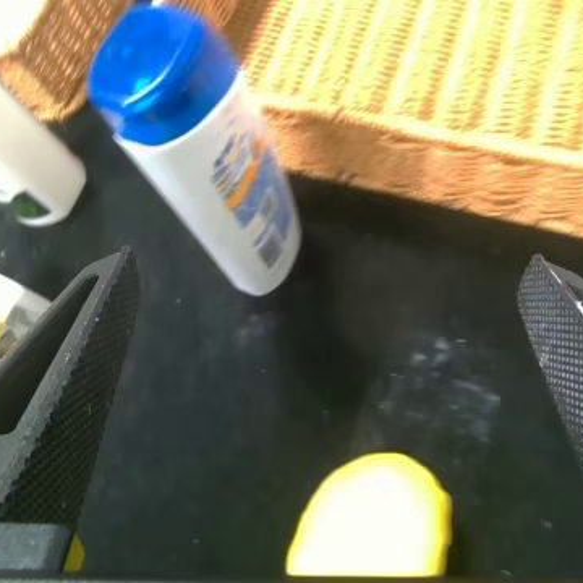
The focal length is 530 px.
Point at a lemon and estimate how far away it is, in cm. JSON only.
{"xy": [374, 528], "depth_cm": 20.6}
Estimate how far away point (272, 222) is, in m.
0.257
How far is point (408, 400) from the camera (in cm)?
26.7
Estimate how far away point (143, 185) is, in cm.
34.7
